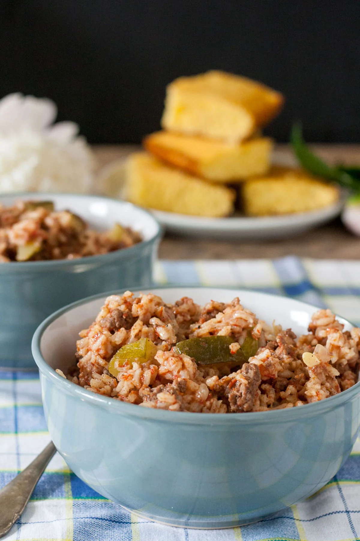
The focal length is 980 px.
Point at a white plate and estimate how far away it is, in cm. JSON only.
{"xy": [231, 222], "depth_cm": 75.8}
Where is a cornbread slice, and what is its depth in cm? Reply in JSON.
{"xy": [211, 156], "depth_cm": 78.4}
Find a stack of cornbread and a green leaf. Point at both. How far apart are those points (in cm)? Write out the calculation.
Stack of cornbread: pixel (218, 154), depth ~ 78.6 cm
Green leaf: pixel (308, 155), depth ~ 82.6 cm
Difference in the image plane ~ 7.8 cm
Depth difference = 82.6 - 78.6 = 4.0 cm
Straight-line distance = sqrt(difference in the image plane**2 + depth difference**2) = sqrt(7.8**2 + 4.0**2) = 8.8 cm
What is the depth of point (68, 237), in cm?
57.2
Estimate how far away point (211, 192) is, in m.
0.79
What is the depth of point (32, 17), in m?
1.09
